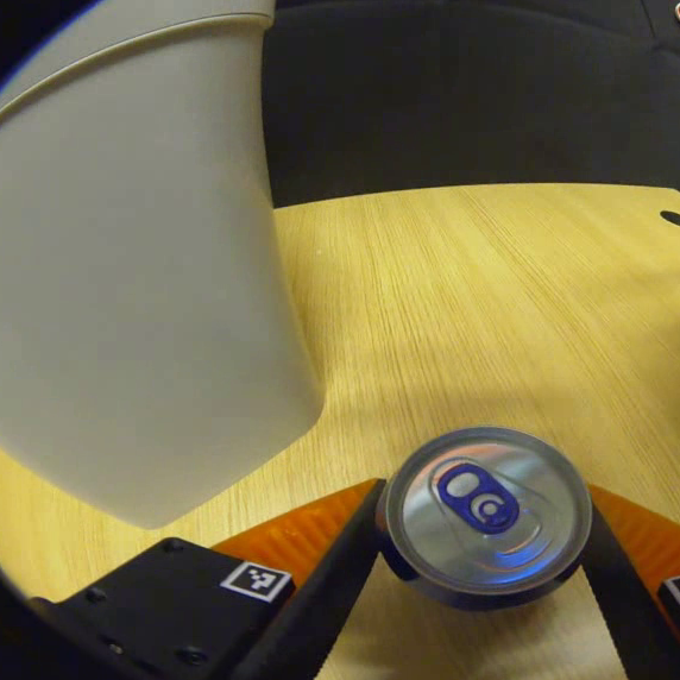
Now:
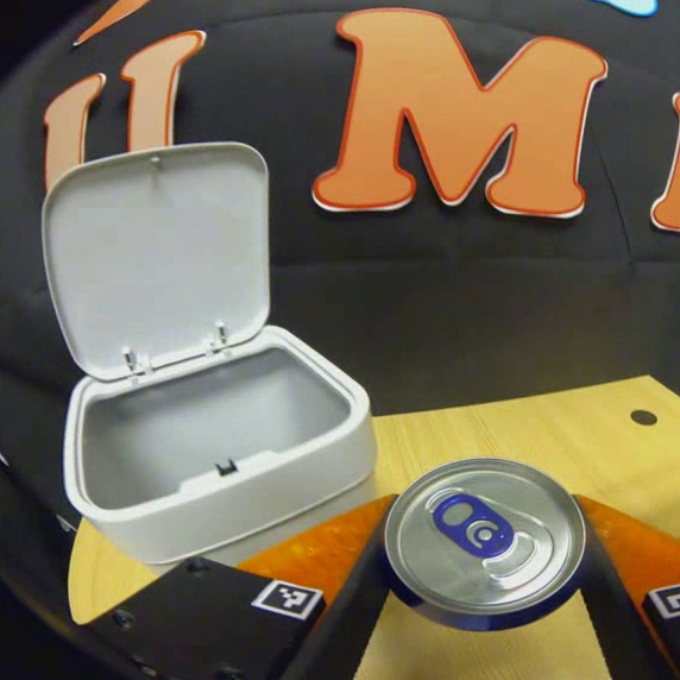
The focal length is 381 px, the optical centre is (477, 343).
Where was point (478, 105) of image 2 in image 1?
out of view
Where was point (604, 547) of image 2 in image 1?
on the gripper
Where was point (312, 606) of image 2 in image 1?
on the gripper
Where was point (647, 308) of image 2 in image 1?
[675, 104]
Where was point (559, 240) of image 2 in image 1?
[572, 3]
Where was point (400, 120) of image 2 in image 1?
out of view
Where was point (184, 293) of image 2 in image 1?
out of view
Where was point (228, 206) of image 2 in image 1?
out of view
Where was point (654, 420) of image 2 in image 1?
out of view
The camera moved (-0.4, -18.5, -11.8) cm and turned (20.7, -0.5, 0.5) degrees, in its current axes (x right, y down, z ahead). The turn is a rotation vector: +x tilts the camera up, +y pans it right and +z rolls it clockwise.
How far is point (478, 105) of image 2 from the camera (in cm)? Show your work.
In image 1: out of view, so can't triangulate
Depth ≈ 37.7 cm
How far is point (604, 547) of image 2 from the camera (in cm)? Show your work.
In image 1: it moves with the camera, so can't triangulate
Depth ≈ 9.8 cm
